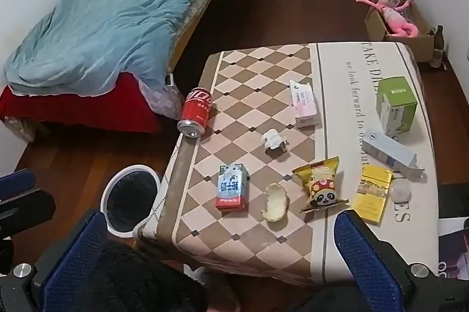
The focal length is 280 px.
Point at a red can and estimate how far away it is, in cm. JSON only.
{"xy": [196, 109], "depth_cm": 61.9}
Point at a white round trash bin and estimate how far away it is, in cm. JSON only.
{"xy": [132, 189], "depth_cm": 95.1}
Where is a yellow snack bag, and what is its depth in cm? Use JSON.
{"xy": [316, 177], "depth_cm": 42.5}
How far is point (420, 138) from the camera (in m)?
0.431
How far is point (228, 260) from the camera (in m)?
0.461
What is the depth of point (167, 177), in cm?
60.6
